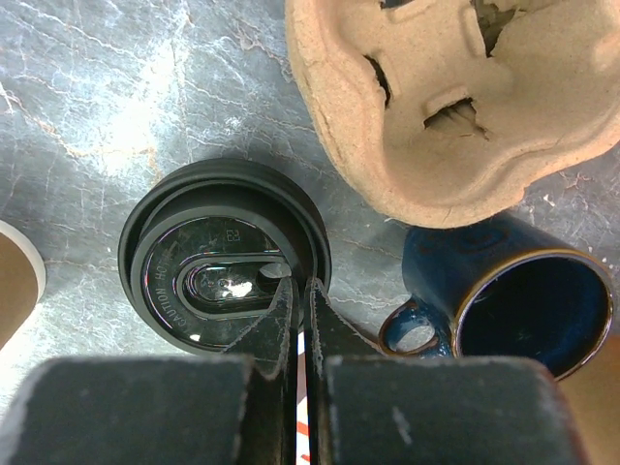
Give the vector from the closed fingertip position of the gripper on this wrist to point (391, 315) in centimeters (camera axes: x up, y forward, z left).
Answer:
(-1.8, 2.9, -4.1)

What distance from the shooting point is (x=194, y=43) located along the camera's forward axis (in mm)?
169

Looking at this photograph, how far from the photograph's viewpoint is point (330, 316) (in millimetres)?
103

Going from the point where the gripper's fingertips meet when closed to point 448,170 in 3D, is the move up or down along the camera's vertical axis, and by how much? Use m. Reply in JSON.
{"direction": "up", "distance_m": 0.043}

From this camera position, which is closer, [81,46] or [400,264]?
[81,46]

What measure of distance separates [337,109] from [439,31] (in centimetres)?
7.0

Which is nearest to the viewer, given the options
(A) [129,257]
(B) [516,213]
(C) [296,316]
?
(C) [296,316]

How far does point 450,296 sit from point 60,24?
0.649 ft

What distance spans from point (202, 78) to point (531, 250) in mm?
154

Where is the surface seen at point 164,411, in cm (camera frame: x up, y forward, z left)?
(-1.5, 3.1, 1.2)

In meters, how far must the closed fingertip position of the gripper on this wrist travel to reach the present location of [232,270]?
0.03

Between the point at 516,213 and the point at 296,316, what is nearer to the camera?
the point at 296,316

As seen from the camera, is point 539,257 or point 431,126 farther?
point 431,126

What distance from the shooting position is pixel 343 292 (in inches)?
8.65

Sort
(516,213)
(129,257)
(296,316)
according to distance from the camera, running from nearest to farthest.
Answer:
(296,316)
(129,257)
(516,213)

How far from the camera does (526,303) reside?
0.561 ft

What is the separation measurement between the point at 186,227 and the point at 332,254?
0.09 metres

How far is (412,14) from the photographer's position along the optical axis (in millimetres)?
139

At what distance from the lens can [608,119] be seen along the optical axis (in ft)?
0.39

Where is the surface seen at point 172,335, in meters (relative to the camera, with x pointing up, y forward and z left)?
(-0.043, 0.158, 0.057)

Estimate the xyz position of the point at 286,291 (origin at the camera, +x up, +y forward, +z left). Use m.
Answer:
(-0.019, 0.128, 0.007)

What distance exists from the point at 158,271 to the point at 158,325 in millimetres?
24

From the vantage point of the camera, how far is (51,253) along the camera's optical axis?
7.80 inches

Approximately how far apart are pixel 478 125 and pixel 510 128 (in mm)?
13

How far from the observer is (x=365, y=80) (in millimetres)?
109

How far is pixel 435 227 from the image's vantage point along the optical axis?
0.12 meters

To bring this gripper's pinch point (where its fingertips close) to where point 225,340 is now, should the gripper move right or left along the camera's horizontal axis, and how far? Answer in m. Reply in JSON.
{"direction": "left", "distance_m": 0.033}
